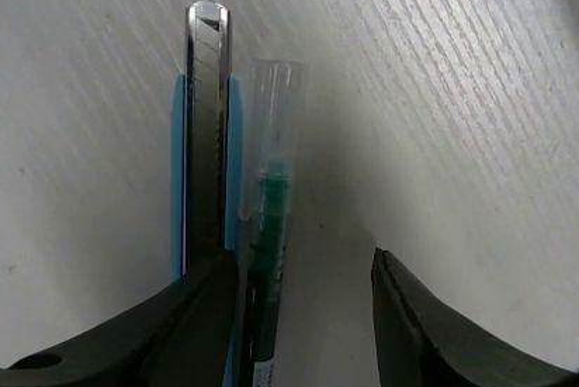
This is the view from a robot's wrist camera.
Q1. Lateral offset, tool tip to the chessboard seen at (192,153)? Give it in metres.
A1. I can't tell, because I don't see any chessboard.

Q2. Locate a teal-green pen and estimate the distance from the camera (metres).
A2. (255,335), 0.157m

